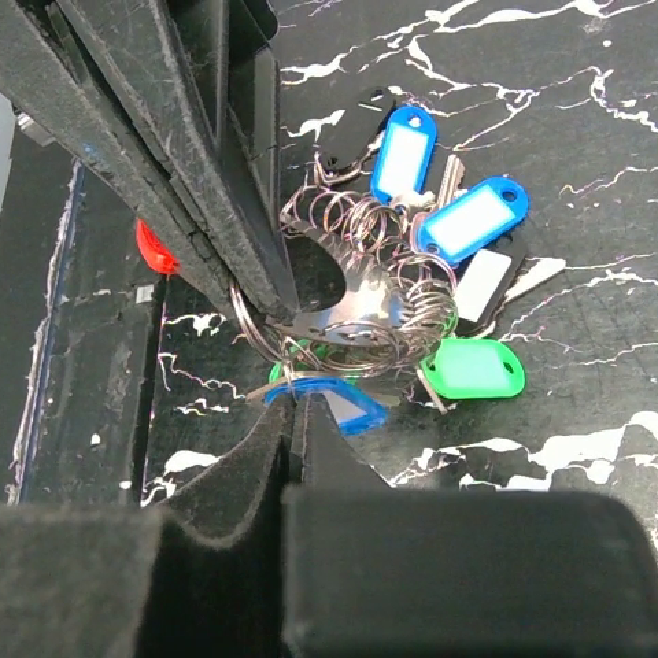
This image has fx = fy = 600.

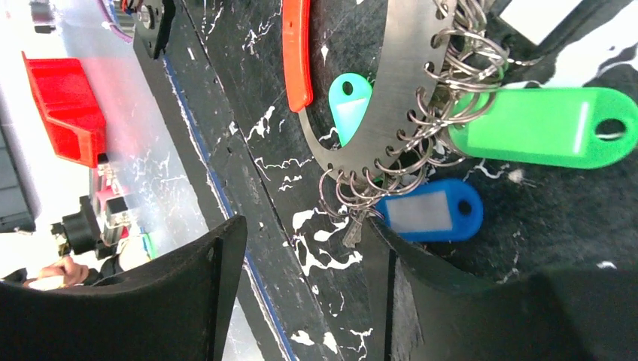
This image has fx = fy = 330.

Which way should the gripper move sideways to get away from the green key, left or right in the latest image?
Left
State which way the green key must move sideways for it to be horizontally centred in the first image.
Left
